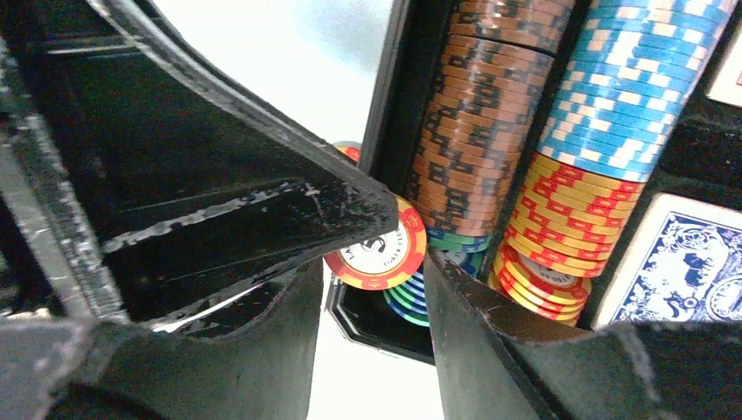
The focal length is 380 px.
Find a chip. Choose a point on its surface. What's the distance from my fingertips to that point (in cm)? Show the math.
Where the fingertips would meet: pixel (372, 254), depth ~ 14.9 cm
Chip: pixel (377, 262), depth ~ 13.8 cm
Forward = object depth - fingertip depth = 13.8 - 14.9 = -1.1 cm
Right of the fingertips ~ 0.2 cm
Down from the fingertips ~ 0.2 cm
Straight-line distance = sqrt(forward**2 + right**2 + down**2) = sqrt((-1.1)**2 + 0.2**2 + 0.2**2) = 1.1 cm
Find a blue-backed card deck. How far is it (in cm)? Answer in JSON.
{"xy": [675, 283], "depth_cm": 15.1}
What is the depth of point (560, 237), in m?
0.14
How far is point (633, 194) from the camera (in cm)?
12.9
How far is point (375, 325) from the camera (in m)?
0.16
